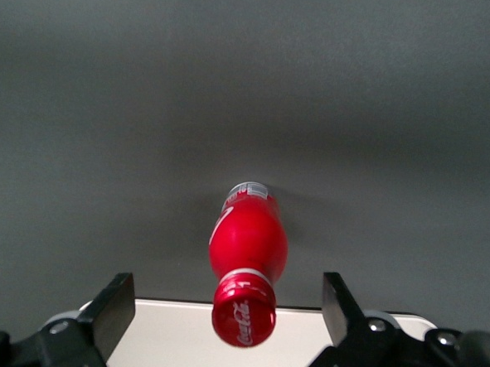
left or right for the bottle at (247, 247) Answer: right
